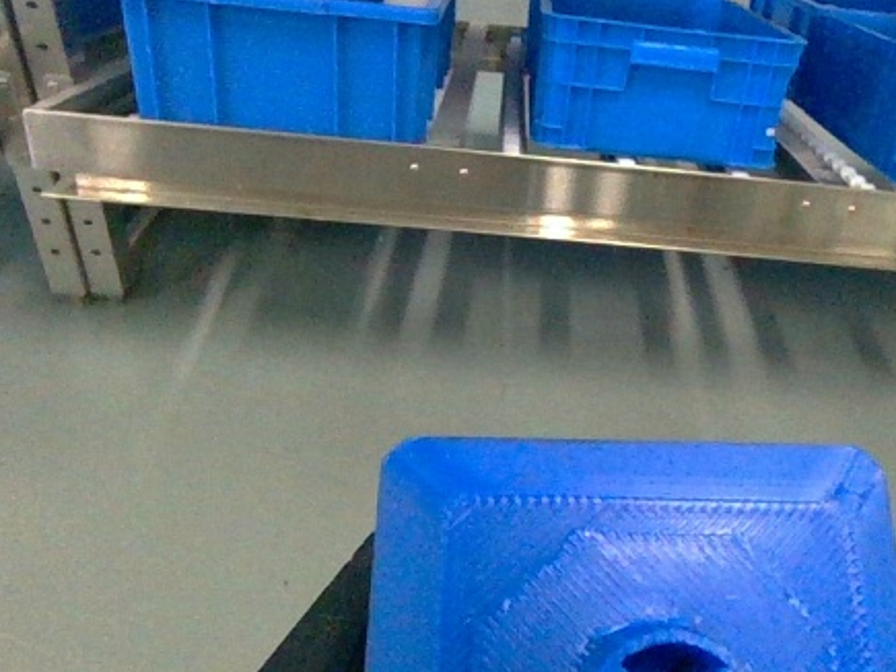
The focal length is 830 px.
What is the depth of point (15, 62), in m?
1.026
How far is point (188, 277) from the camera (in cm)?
135.5
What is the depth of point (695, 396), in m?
1.235
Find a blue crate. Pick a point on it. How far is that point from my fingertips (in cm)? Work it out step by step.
Where the fingertips would meet: at (608, 537), depth ≈ 10.0 cm
Blue crate: at (246, 40), depth ≈ 90.6 cm
Forward = object depth − fingertip depth = 90.6 − 10.0 = 80.6 cm
Right of the fingertips ≈ -32.6 cm
Down from the fingertips ≈ -36.1 cm
Straight-line distance = √(forward² + right² + down²) = √(80.6² + (-32.6)² + (-36.1)²) = 94.1 cm
